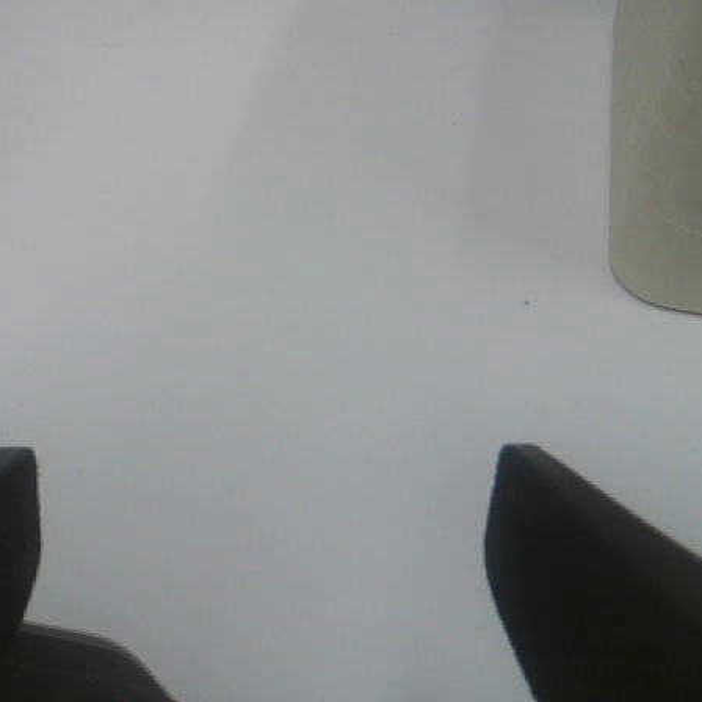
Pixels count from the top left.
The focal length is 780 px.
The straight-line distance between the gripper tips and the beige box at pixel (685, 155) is 34 centimetres.
